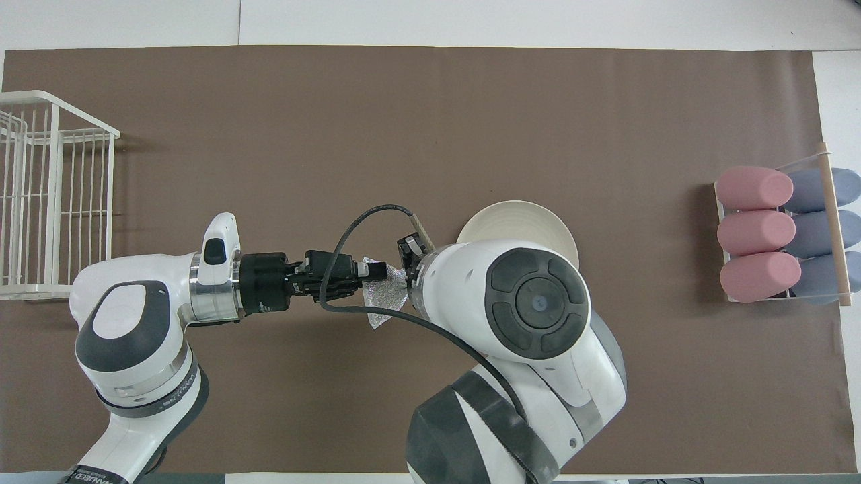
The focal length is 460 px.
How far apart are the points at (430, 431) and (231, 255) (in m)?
0.349
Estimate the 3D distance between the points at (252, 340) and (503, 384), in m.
0.639
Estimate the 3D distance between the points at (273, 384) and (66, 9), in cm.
85.4
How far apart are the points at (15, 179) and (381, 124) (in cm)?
61.0
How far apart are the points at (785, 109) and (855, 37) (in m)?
0.202
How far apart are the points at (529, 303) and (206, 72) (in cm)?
86.0
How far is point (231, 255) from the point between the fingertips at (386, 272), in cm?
19.0
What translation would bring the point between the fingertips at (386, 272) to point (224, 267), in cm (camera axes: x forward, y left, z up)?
-7.9, 17.9, 1.1
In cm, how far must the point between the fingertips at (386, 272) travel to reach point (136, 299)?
28.0
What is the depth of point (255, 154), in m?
0.878
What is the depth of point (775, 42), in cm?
90.4
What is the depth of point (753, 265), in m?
0.725
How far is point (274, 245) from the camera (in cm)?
85.7
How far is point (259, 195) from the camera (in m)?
0.872
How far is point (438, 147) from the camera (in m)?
0.880
